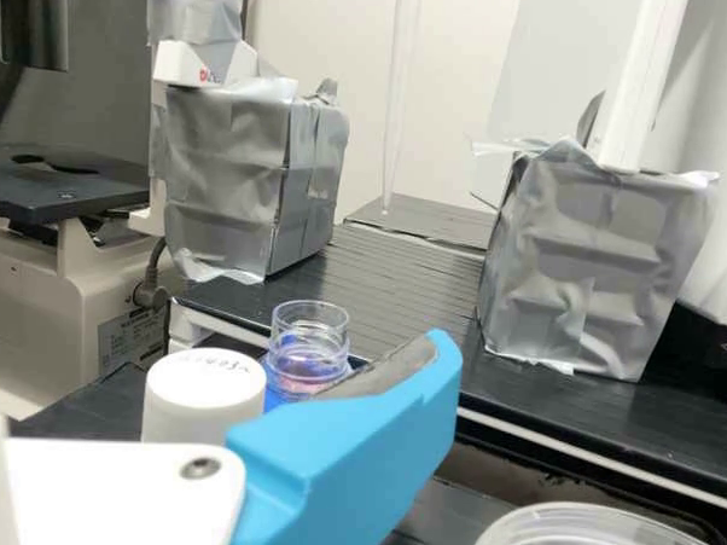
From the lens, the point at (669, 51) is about 259 mm away.
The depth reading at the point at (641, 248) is 280 mm.
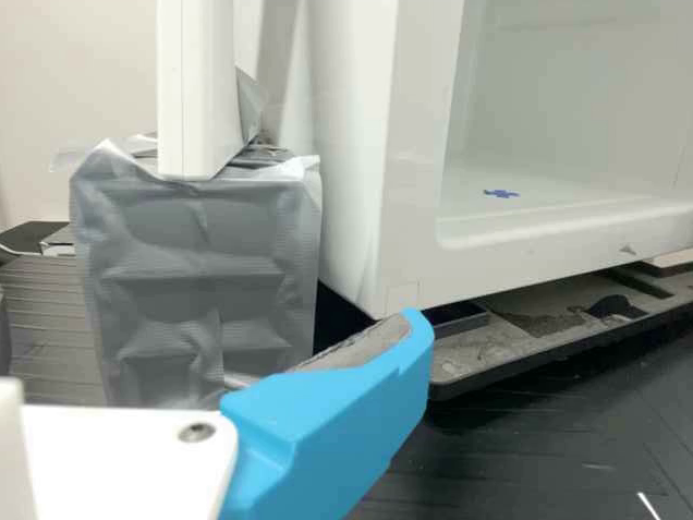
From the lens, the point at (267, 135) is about 307 mm away.
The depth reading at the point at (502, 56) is 469 mm.
